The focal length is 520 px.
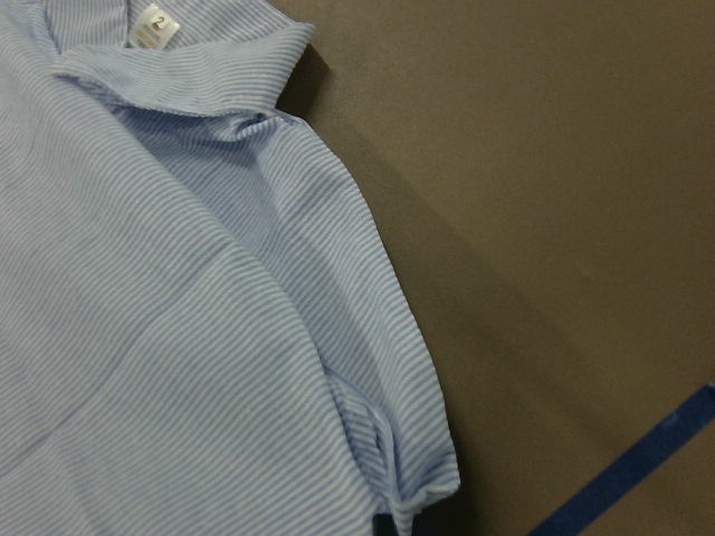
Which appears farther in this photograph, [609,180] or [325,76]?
[325,76]

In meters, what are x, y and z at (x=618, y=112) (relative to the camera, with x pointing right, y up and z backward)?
(0.105, 0.063, -0.210)

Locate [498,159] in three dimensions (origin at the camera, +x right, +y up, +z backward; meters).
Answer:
(0.058, 0.045, -0.215)

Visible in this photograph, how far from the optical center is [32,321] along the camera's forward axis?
0.22 m

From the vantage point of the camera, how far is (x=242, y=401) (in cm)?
17.5

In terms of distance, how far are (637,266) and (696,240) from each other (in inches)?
0.92

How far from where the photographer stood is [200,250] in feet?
0.63

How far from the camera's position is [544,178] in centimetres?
20.9

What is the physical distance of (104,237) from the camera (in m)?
0.21

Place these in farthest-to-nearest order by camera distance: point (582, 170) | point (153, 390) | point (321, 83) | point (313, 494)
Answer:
point (321, 83) > point (582, 170) > point (153, 390) > point (313, 494)

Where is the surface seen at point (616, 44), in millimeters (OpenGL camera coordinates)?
(108, 94, -217)

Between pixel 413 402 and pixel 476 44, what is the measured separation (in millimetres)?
161

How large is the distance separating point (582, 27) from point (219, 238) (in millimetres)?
177

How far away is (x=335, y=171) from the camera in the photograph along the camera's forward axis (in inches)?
8.45

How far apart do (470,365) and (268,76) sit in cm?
15.1

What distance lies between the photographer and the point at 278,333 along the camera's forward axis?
0.586 feet

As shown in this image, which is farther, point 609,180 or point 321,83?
point 321,83

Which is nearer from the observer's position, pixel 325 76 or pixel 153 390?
pixel 153 390

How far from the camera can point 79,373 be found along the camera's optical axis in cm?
20.1

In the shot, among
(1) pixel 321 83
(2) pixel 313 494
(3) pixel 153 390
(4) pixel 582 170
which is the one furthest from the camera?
(1) pixel 321 83

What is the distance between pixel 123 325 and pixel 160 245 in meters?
0.03

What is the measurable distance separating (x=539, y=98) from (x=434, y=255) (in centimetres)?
8.0

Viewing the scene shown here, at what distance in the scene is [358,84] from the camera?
0.777 feet
